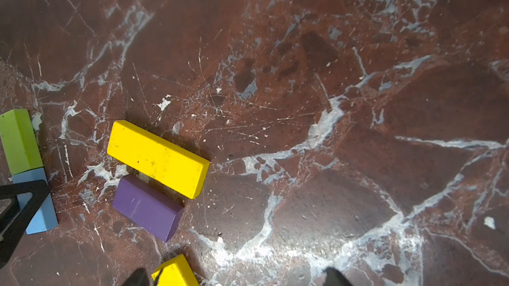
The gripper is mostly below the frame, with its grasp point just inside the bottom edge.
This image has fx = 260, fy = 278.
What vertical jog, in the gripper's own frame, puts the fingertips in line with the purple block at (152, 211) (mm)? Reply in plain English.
The up/down move of the end effector in its own frame that lines it up with the purple block at (152, 211) is 69 mm down.
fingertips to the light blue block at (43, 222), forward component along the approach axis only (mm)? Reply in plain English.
The approach-axis offset between the TCP and the light blue block at (43, 222) is 132 mm.
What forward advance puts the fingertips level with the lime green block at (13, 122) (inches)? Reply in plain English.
Looking down the gripper's axis, the fingertips are behind the lime green block at (13, 122) by 6.9 in.
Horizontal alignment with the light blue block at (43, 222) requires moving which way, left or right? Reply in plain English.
In the photo, the light blue block at (43, 222) is found to the left of the gripper.
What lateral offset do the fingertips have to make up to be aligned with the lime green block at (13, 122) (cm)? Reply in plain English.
Taken left-right from the claw, the lime green block at (13, 122) is located 22.9 cm to the left.
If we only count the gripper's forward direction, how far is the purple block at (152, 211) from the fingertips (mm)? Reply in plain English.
The gripper's remaining advance to be level with the purple block at (152, 211) is 107 mm.
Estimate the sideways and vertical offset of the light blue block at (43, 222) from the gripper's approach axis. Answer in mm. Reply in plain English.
The sideways and vertical offset from the gripper's axis to the light blue block at (43, 222) is 198 mm to the left and 107 mm down.
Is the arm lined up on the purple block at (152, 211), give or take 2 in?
No
